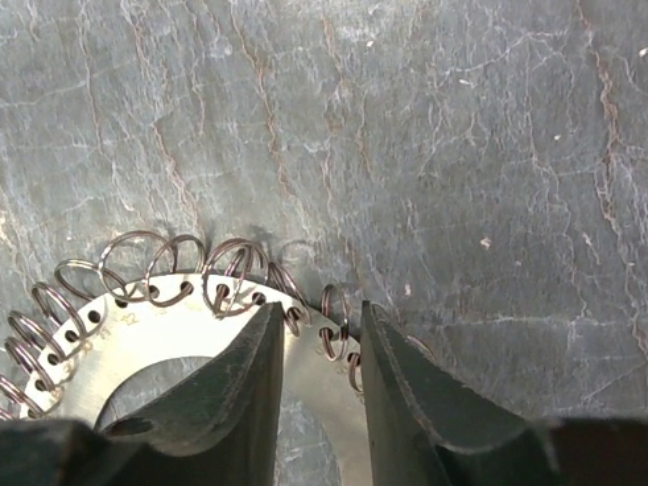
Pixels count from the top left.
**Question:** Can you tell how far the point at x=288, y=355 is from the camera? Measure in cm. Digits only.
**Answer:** 17.5

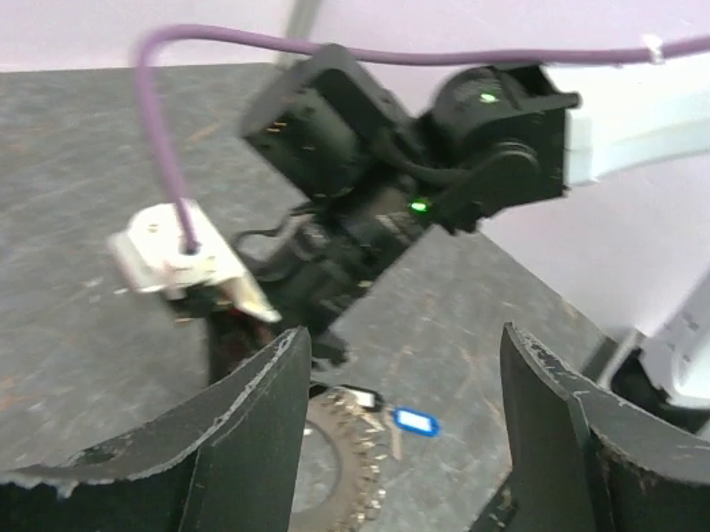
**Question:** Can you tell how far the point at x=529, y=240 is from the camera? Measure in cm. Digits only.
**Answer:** 87.1

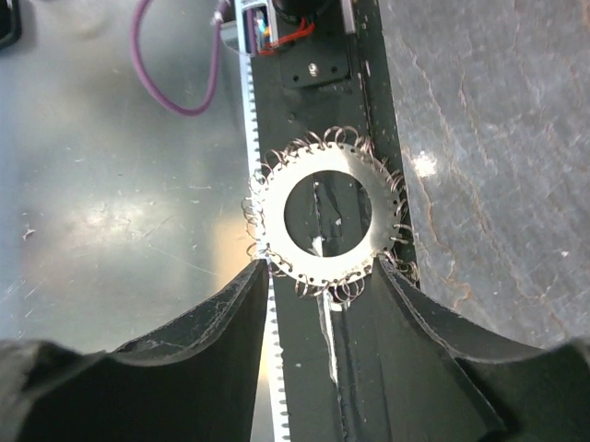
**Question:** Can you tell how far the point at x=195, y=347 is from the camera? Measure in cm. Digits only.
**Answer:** 7.4

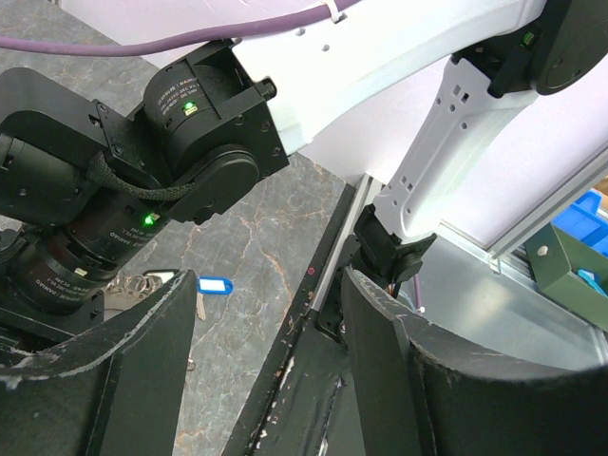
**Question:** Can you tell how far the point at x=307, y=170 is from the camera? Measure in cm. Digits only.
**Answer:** 74.5

